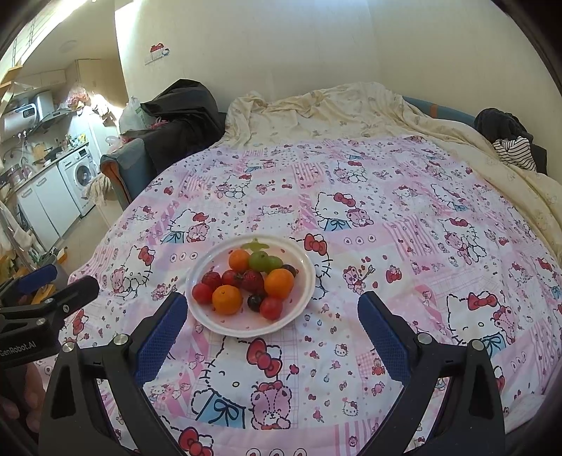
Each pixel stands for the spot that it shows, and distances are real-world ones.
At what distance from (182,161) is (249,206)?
322mm

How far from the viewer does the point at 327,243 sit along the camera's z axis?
13.98 inches

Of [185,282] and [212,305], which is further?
[185,282]

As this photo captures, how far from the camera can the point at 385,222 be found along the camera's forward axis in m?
0.374

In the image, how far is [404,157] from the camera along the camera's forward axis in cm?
61.6

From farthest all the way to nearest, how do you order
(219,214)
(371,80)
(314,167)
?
(371,80) → (314,167) → (219,214)

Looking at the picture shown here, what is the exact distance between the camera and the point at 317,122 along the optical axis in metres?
1.126

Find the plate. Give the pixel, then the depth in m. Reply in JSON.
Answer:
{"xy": [309, 280], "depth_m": 0.306}

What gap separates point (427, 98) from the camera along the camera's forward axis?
2.813ft

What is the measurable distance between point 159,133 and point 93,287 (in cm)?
81.1

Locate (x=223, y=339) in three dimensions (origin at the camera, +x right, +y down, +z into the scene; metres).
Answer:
(-0.065, 0.142, 0.261)

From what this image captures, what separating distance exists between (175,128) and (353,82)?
1310mm

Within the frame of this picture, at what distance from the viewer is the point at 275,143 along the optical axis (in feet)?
3.024

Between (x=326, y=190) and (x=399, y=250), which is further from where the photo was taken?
(x=326, y=190)

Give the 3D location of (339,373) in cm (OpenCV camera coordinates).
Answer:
(7.6, 15.8, 19.8)

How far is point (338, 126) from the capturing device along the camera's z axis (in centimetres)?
105.4

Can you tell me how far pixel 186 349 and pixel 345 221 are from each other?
13.68 inches

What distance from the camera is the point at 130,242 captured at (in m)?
0.399
